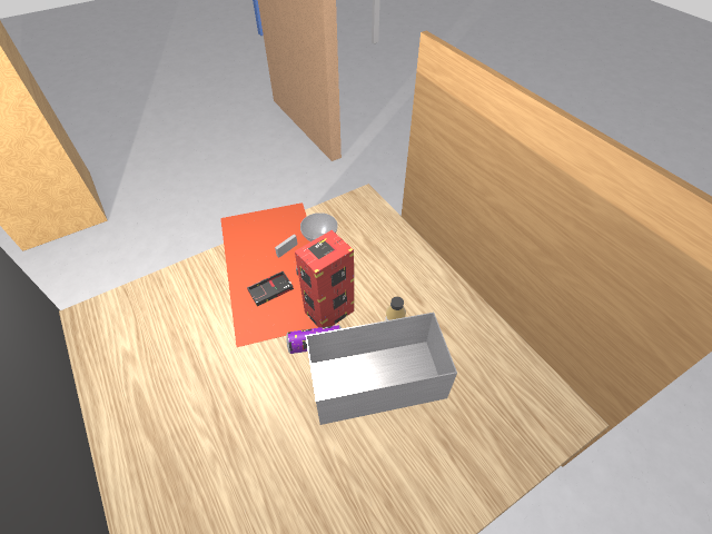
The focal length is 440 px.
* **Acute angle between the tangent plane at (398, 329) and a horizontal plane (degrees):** 90
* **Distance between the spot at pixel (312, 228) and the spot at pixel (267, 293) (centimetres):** 26
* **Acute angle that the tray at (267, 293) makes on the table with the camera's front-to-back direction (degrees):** 58
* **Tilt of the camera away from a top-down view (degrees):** 40
